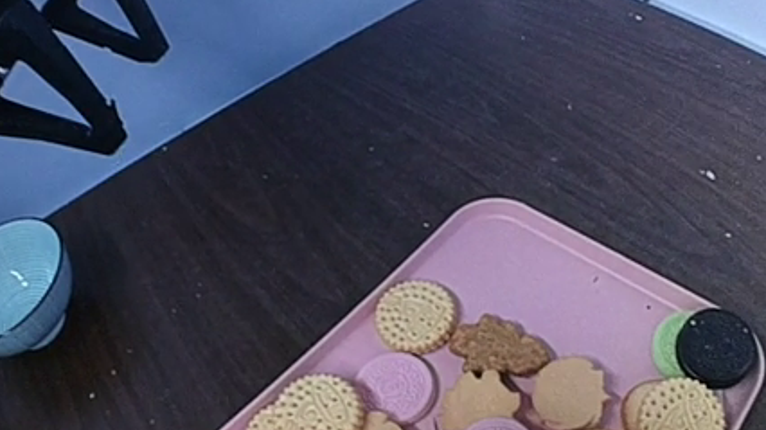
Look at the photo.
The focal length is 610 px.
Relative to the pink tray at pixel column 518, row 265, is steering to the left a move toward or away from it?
Away from

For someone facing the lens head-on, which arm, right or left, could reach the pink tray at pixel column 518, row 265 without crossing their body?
Left

